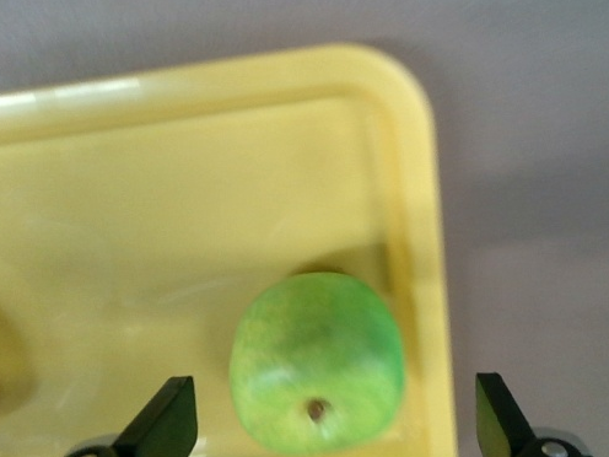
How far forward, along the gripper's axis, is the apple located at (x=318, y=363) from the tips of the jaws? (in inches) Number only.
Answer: 1.2
